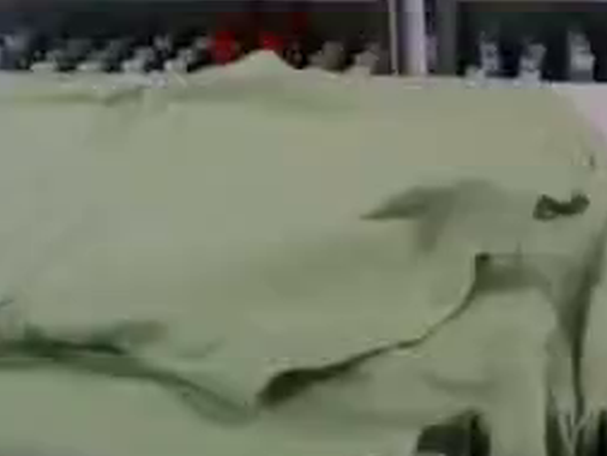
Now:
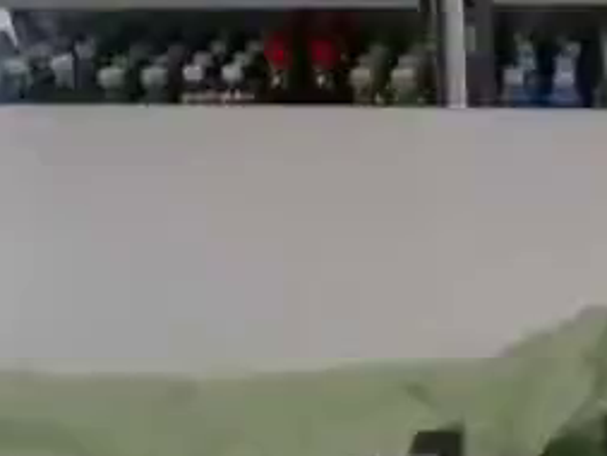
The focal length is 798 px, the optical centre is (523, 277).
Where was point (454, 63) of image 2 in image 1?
[414, 62]
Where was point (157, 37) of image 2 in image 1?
[95, 33]
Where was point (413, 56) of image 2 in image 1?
[371, 54]
